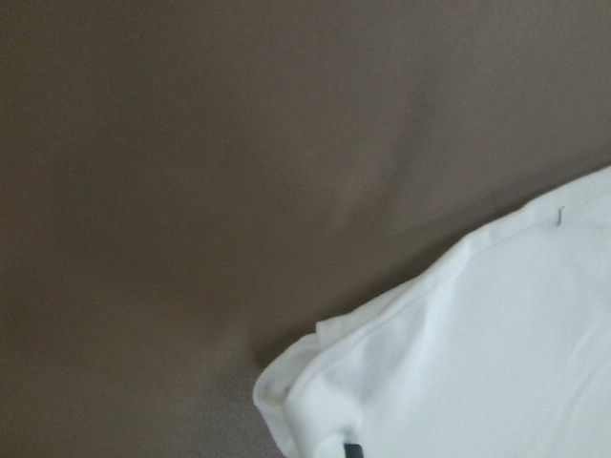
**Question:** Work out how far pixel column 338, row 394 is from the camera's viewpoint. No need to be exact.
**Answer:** 155 millimetres

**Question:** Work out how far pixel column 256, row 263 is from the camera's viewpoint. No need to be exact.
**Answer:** 152 millimetres

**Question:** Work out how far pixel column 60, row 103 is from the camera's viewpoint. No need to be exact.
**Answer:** 133 millimetres

